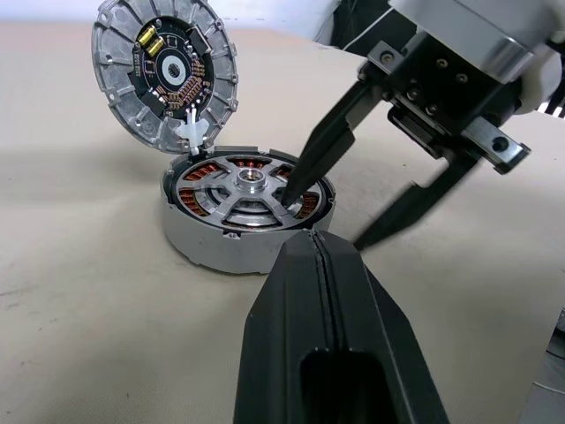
In the actual world, the spoked rotor at pixel (x=249, y=187) is how far from the motor housing at pixel (x=245, y=215) (mm)? Roughly is fine. Tell me briefly. Answer: ~19 mm
the depth at the surface at (x=418, y=41) (mm)? Roughly is fine. Tell me briefly. Answer: Looks like 136 mm.
What's the z-distance of the surface at (x=539, y=280) from the camera (mm)? Roughly is fine. Answer in a sentence. Answer: The camera is 200 mm from the surface at (x=539, y=280).
how far away is the spoked rotor at pixel (x=249, y=187) from the camera in this shot
(in mm) Roughly is fine. Answer in a sentence. Answer: The spoked rotor at pixel (x=249, y=187) sits about 187 mm away.
If you measured from the camera, would the surface at (x=86, y=173) or the surface at (x=144, y=100) be closer? Answer in a sentence. Answer: The surface at (x=144, y=100) is closest.
